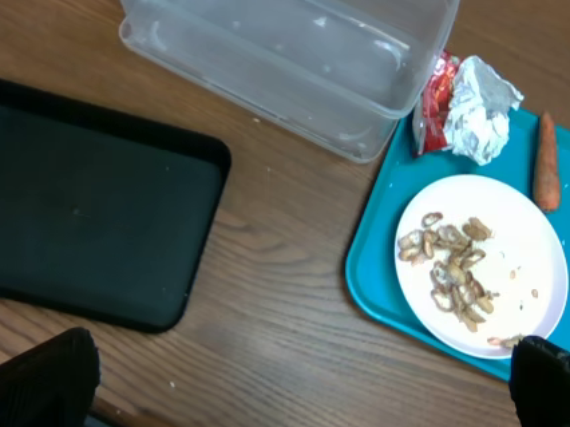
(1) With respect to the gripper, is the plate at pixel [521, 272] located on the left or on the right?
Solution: Right.
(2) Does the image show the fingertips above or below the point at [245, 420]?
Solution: Above.
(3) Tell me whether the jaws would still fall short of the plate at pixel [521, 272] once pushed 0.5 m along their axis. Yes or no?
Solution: No.
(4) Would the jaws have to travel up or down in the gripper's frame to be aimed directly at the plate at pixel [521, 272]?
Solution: Down.
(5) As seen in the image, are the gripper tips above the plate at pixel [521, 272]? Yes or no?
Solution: No.
